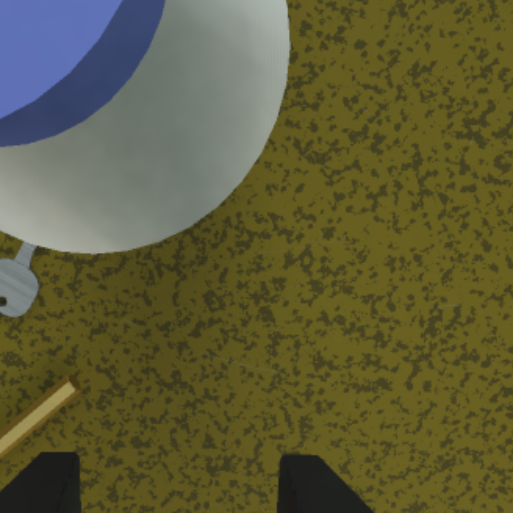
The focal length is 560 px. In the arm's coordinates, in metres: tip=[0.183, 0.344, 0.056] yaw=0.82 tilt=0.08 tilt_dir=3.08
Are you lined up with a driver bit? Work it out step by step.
Driver bit: at (8, 438)
Going straight down, the gripper lands at: (195, 330)
Gap right in the image ≈ -0.069 m
Gap up in the image ≈ -0.041 m
Image right, in the arm's axes = (cos(yaw), sin(yaw)) = (cos(0.82), sin(0.82)) = (0.682, 0.731)
Image up, in the arm's axes = (-sin(yaw), cos(yaw)) = (-0.731, 0.682)
Move = gap right * image right + gap up * image up = -0.069 * (0.682, 0.731) + (-0.041) * (-0.731, 0.682) = (-0.017, -0.078) m
Goal = tip + move = (0.183, 0.344) + (-0.017, -0.078) = (0.166, 0.266) m
Distance to move = sqrt((-0.017)^2 + (-0.078)^2) = 0.080 m
Lined up (within 0.02 m)? 0.080 >= 0.02, so no
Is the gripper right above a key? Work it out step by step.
Key: at (11, 283)
Going straight down, the gripper lands at: (195, 330)
Gap right in the image ≈ -0.066 m
Gap up in the image ≈ 0.016 m
Image right, in the arm's axes = (cos(yaw), sin(yaw)) = (cos(0.82), sin(0.82)) = (0.682, 0.731)
Image up, in the arm's axes = (-sin(yaw), cos(yaw)) = (-0.731, 0.682)
Move = gap right * image right + gap up * image up = -0.066 * (0.682, 0.731) + 0.016 * (-0.731, 0.682) = (-0.057, -0.037) m
Goal = tip + move = (0.183, 0.344) + (-0.057, -0.037) = (0.126, 0.307) m
Distance to move = sqrt((-0.057)^2 + (-0.037)^2) = 0.068 m
Lined up (within 0.02 m)? 0.068 >= 0.02, so no
